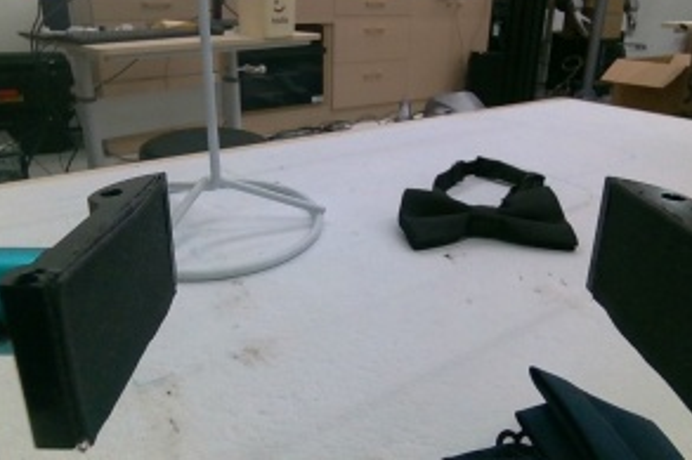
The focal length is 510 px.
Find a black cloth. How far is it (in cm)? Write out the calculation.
Location: (440, 220)
Opposite edges: (402, 204), (558, 204)
Size in pixels = 558 - 402 = 156 px
True size ≈ 9.4 cm
Depth = focal length · true size / size in pixels = 510 · 9.4 / 156 = 30.7 cm
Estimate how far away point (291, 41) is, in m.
1.692
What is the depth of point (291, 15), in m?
1.677
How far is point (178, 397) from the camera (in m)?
0.181
